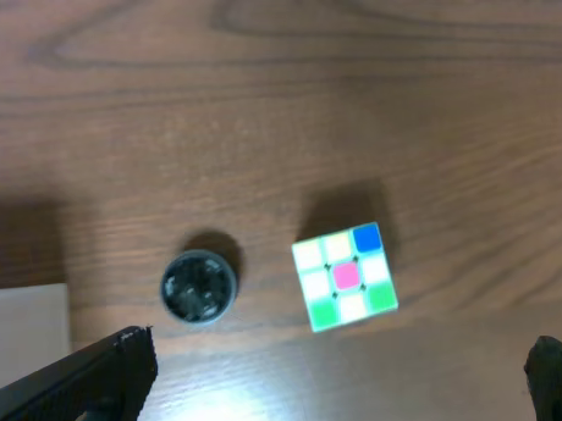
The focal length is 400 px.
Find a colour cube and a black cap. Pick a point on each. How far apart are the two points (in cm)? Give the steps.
Colour cube: pixel (345, 277), depth: about 24.8 cm
Black cap: pixel (200, 288), depth: about 27.3 cm
Difference across the image: about 9.9 cm
Depth difference = 27.3 - 24.8 = 2.5 cm
Distance = sqrt(difference across the image^2 + depth difference^2) = sqrt(9.9^2 + 2.5^2) = 10.2 cm
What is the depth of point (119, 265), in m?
0.293
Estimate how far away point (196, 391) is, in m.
0.292
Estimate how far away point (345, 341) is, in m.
0.303
